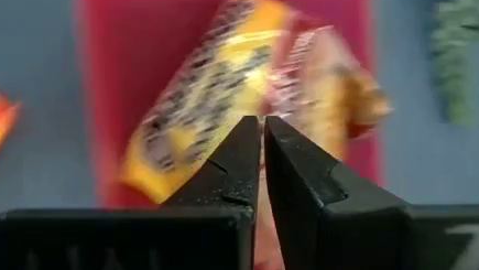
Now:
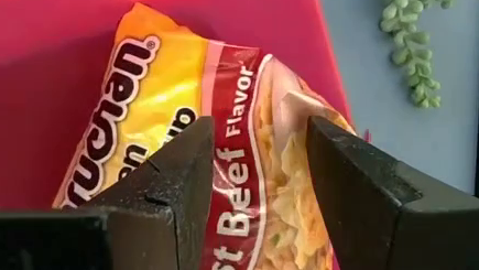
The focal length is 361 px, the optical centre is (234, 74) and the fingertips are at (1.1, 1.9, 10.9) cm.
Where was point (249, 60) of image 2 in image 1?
[312, 25]
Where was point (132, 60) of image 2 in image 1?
[233, 11]
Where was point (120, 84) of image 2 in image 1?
[221, 25]
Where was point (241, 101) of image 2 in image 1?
[302, 50]
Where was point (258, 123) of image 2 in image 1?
[307, 62]
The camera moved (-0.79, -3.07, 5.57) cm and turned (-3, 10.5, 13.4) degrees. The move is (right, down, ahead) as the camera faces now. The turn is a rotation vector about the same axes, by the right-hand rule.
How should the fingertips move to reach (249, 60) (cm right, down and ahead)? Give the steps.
Match in image 1: (312, 25)
Lens distortion: small
With the camera's turn undone = (312, 25) rotated by (3, -10.5, -13.4) degrees = (230, -2)
Parallax in y = -2 - 60 = -62 px
Pixels from centre = -2 - 74 = -76 px
Depth = (focal length * move down - pixels from centre * move ahead) / parallax = (361 * (-3.07) - (-76) * 5.57) / (-62) = (-1108.27 - (-423.32)) / (-62) = -684.95 / (-62) = 11.0 cm
Right of the camera = (x - centre x) * depth / focal length = (249 - 234) * 11.0 / 361 = 0.5 cm
Down from the camera = (y - centre y) * depth / focal length = (60 - 74) * 11.0 / 361 = -0.4 cm
Offset = (right, down, depth) - fingertips = (0.5, -0.4, 11.0) - (1.1, 1.9, 10.9) = (-0.6, -2.3, 0.1) cm
Between the fingers? no
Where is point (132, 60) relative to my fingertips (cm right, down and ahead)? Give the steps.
Match in image 1: (233, 11)
Lens distortion: small
With the camera's turn undone = (233, 11) rotated by (3, -10.5, -13.4) degrees = (149, 0)
Parallax in y = 0 - 60 = -60 px
Pixels from centre = 0 - 74 = -74 px
Depth = (focal length * move down - pixels from centre * move ahead) / parallax = (361 * (-3.07) - (-74) * 5.57) / (-60) = (-1108.27 - (-412.18)) / (-60) = -696.09 / (-60) = 11.6 cm
Right of the camera = (x - centre x) * depth / focal length = (132 - 234) * 11.6 / 361 = -3.3 cm
Down from the camera = (y - centre y) * depth / focal length = (60 - 74) * 11.6 / 361 = -0.4 cm
Offset = (right, down, depth) - fingertips = (-3.3, -0.4, 11.6) - (1.1, 1.9, 10.9) = (-4.4, -2.3, 0.7) cm
Between the fingers? no
